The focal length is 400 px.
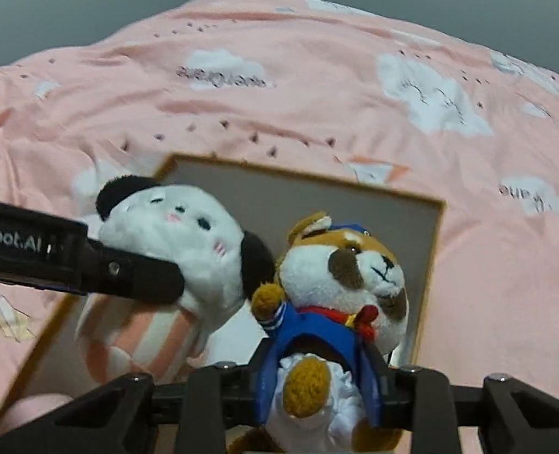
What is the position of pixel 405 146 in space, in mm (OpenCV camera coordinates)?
(182, -119, 566)

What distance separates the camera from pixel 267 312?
144 mm

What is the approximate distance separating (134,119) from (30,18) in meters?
1.31

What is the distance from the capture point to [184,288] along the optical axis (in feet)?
0.62

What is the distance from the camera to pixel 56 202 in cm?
44.4

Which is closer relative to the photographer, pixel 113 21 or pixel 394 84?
pixel 394 84

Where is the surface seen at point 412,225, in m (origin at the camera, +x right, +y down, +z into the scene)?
(0.093, -0.002, 0.275)

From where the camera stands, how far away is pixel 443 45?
34.59 inches

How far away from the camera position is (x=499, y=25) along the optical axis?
1605mm

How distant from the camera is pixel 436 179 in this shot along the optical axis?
20.49 inches

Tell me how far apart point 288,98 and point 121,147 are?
263 mm

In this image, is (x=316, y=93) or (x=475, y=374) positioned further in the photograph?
(x=316, y=93)

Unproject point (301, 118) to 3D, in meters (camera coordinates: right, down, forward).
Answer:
(0.029, -0.155, 0.566)

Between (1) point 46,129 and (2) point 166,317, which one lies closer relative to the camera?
(2) point 166,317

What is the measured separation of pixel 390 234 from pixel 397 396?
206 mm

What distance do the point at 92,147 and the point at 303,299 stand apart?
0.43 m

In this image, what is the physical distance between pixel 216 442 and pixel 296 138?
1.556 ft

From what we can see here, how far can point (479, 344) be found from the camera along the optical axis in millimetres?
283

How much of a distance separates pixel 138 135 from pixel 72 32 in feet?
4.80

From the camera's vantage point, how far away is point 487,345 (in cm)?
28.0

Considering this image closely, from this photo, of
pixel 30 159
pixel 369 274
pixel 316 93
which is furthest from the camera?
pixel 316 93

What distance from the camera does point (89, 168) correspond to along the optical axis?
1.520 ft

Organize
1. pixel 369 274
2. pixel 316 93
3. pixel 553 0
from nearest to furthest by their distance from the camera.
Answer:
pixel 369 274, pixel 316 93, pixel 553 0
